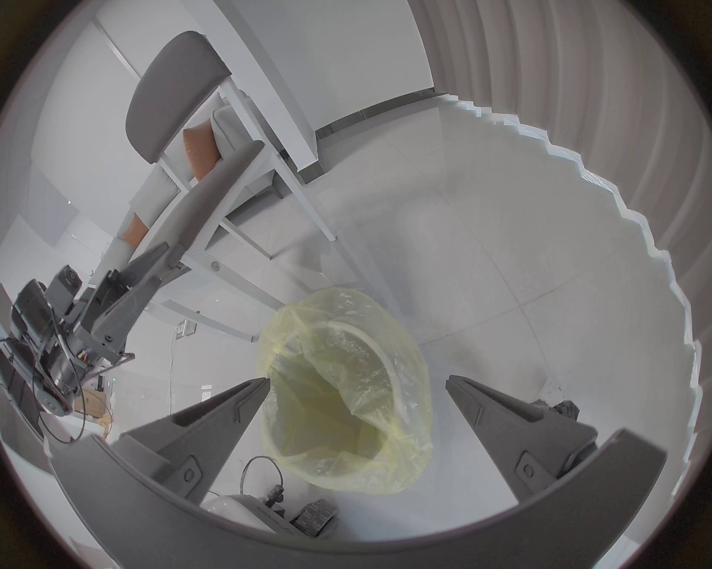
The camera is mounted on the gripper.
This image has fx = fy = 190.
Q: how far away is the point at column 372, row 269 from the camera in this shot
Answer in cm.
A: 59.8 cm.
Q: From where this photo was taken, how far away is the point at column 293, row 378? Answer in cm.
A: 31.1 cm.
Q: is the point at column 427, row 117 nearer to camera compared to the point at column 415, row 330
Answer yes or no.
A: No.
